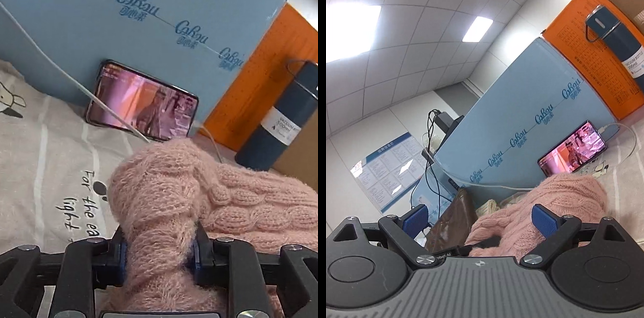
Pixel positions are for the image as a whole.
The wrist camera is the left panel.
1. Any idea how wide the phone at column 141, row 109 is?
3 in.
